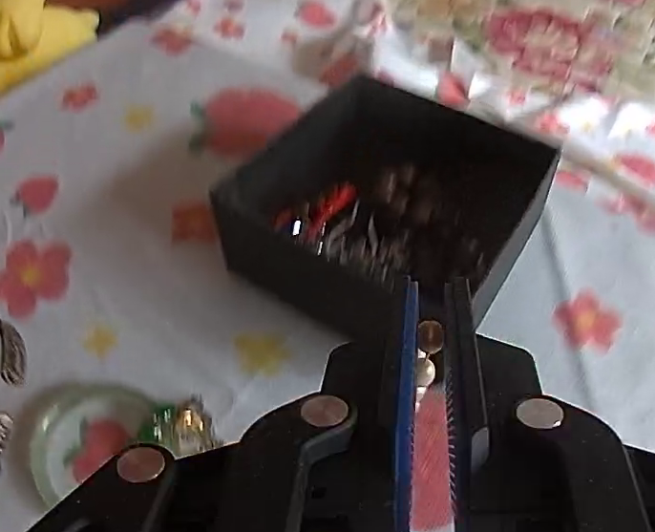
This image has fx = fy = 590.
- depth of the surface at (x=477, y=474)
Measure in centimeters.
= 7.9
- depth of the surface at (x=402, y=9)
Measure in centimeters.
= 106.3
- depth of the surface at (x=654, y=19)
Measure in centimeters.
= 104.6
